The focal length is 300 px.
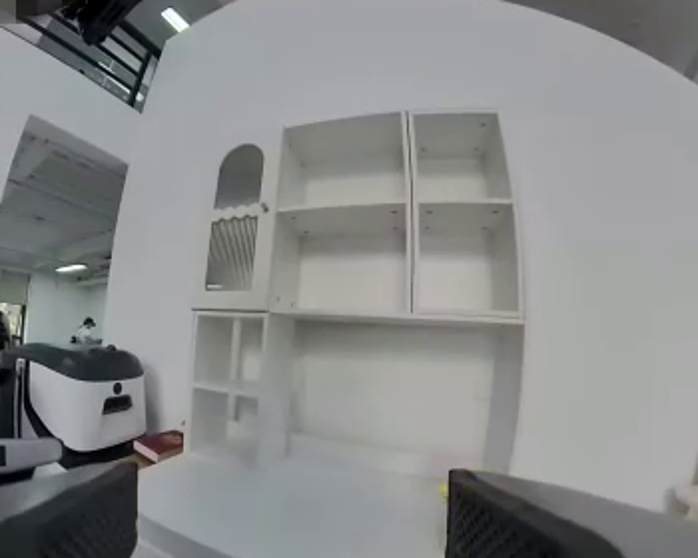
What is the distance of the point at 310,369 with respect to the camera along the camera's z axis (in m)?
1.091

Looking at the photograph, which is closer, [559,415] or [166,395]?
[559,415]

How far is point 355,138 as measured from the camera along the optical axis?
105.5cm

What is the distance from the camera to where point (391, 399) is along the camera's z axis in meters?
0.999

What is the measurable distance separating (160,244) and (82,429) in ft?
3.396

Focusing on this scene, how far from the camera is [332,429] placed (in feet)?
3.335

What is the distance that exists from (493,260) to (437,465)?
2.316 ft

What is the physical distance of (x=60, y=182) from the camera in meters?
1.995

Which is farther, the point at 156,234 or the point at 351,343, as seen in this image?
the point at 156,234

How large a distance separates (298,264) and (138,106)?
219.3 centimetres

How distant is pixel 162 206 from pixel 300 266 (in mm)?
1023

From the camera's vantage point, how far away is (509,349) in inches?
32.46

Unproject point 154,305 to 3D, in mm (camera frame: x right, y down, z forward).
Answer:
(-1020, 118, 1372)

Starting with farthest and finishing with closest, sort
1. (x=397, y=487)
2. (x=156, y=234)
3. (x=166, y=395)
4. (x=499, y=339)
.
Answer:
(x=156, y=234) → (x=166, y=395) → (x=499, y=339) → (x=397, y=487)

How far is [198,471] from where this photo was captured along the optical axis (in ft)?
2.322

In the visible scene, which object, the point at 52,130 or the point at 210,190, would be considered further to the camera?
the point at 52,130

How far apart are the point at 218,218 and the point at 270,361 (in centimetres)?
51.9

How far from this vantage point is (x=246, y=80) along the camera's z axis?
60.03 inches

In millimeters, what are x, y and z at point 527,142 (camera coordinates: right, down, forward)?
(668, -513, 1054)

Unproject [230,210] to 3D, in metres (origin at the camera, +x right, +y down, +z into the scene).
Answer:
(-0.389, -0.241, 0.959)

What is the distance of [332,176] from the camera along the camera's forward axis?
1196mm

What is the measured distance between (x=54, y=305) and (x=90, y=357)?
667.0 cm

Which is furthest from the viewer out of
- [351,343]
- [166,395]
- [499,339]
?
[166,395]
